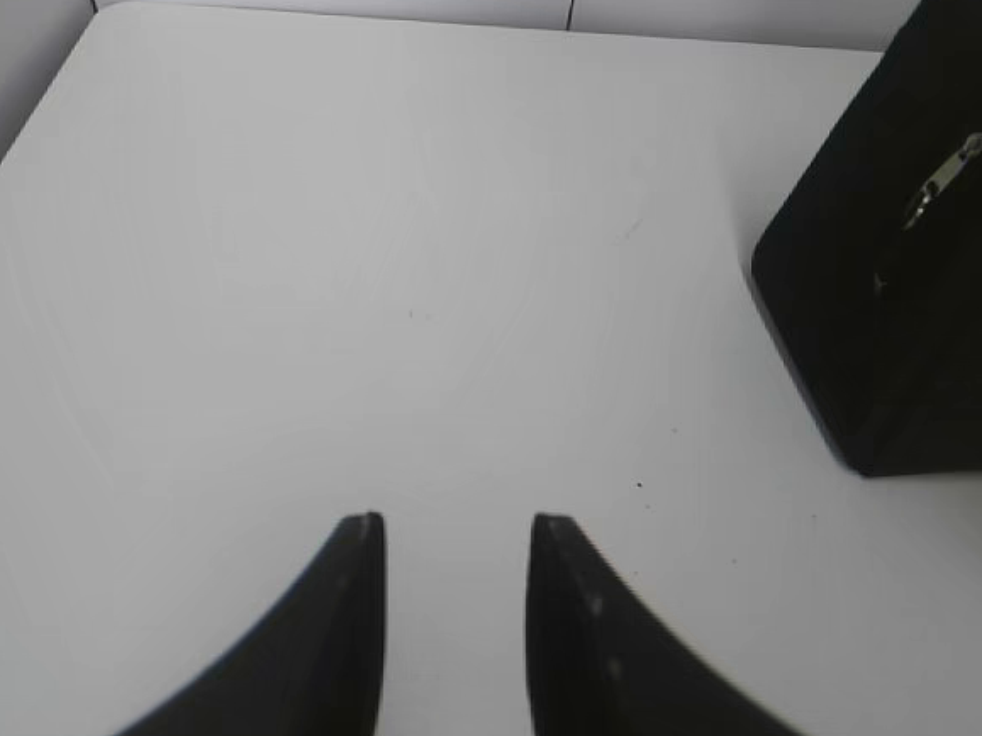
how far is the bag at 889,314 in front of gripper along the direction its pointing
[m]
Answer: Approximately 0.261 meters
How far must the jaws travel forward to reach the level of the silver zipper at 943,182, in m?
Answer: Approximately 0.247 meters
left or right for the bag at 889,314
Answer: Right
Is the silver zipper at 943,182 leftward or rightward of the gripper?
Answer: Right
